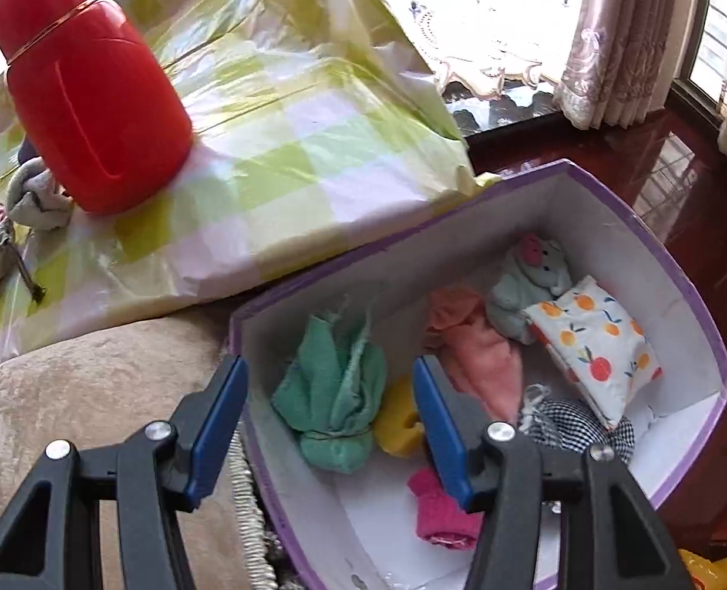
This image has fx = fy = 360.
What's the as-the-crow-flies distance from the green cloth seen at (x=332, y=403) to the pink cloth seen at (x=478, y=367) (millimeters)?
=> 111 millimeters
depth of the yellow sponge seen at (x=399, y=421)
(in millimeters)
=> 255 millimeters
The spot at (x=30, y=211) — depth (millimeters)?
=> 218 millimeters
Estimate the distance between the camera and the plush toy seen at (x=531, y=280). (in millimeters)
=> 293 millimeters
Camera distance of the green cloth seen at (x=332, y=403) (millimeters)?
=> 232 millimeters
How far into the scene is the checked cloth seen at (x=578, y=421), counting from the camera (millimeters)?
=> 219 millimeters
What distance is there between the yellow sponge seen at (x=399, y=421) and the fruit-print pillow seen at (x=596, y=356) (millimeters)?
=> 155 millimeters
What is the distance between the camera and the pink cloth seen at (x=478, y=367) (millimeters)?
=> 258 millimeters
